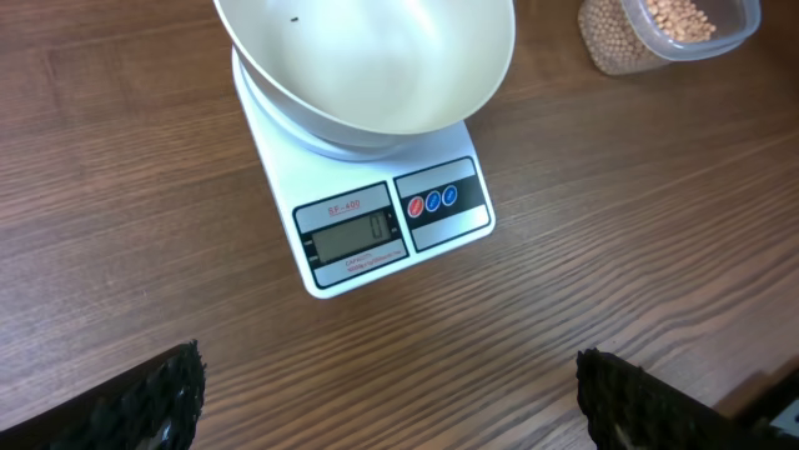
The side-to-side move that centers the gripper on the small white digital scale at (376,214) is sixteen millimetres left.
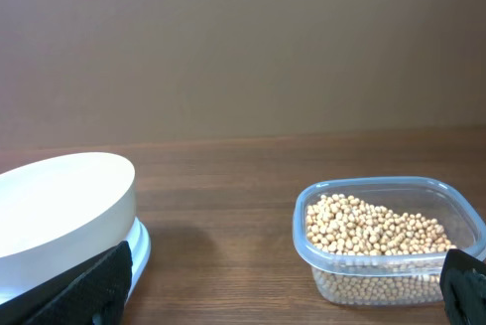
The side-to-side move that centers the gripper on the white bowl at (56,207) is two hundred sixty-five millimetres left.
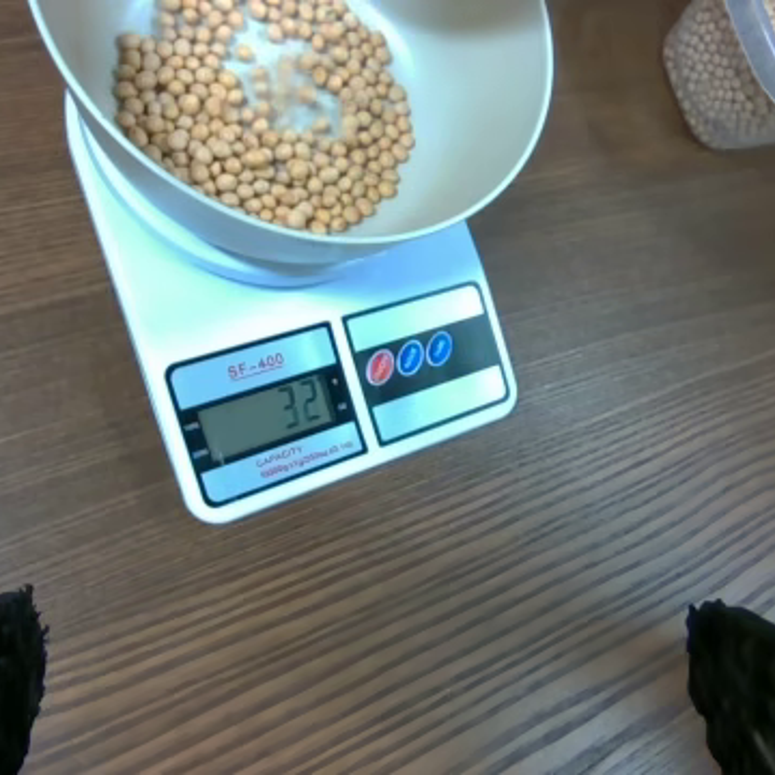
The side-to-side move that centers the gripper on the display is forty-four millimetres left.
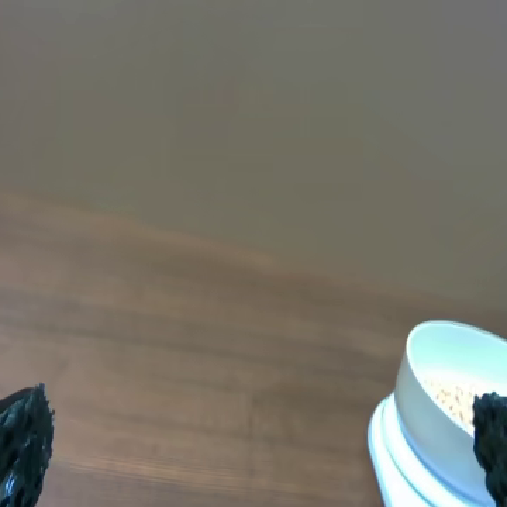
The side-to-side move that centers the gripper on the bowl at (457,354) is one hundred seventy-one millimetres right.
